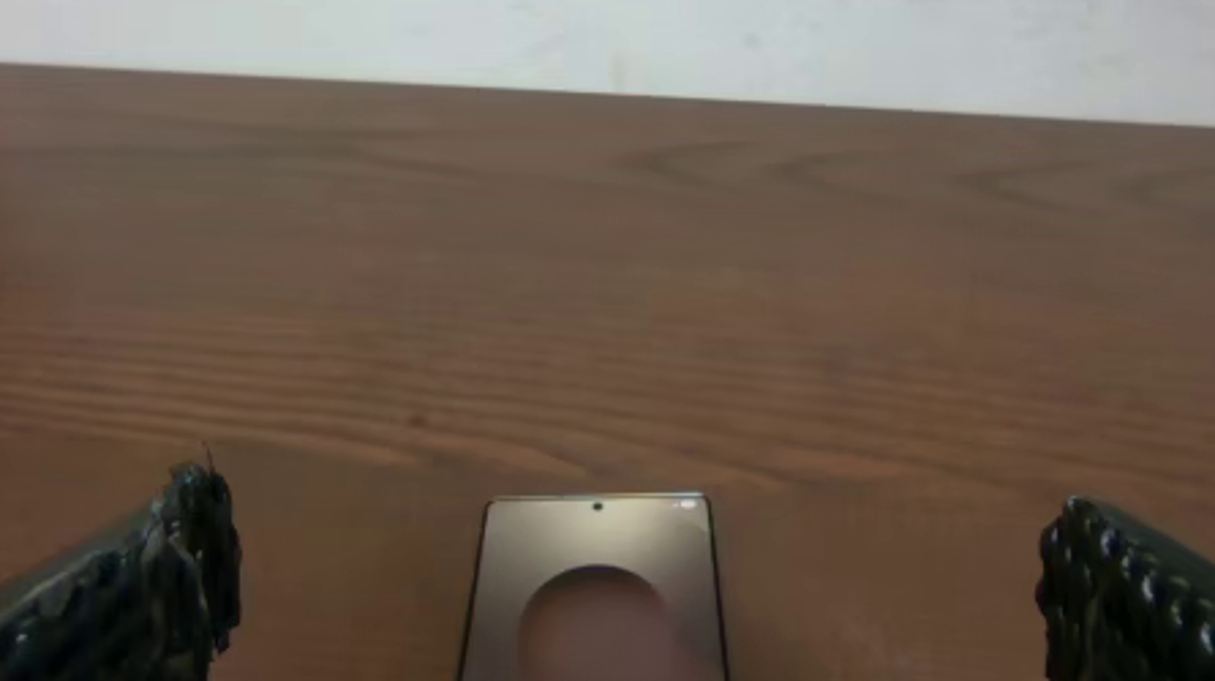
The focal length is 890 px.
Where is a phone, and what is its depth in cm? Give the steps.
Pixel: (592, 630)
Edges: (469, 608), (720, 608)
Apparent span = 720 − 469 = 251 px
True span ≈ 7.8 cm
Distance from the camera = focal length × true span ÷ apparent span = 890 × 7.8 ÷ 251 = 27.7 cm
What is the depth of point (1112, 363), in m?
0.386
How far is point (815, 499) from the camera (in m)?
0.316
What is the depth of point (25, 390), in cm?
34.9
